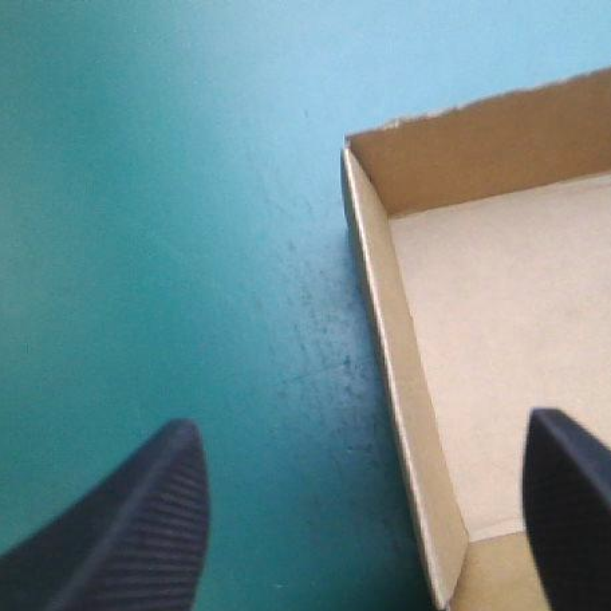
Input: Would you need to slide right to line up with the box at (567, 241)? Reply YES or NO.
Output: YES
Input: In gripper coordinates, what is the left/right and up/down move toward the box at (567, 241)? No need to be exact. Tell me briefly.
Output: Move 11 centimetres to the right and 3 centimetres down.
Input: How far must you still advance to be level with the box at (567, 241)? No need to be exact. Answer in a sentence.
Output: For the fingertips to be even with the box at (567, 241), the arm must advance 24 centimetres.
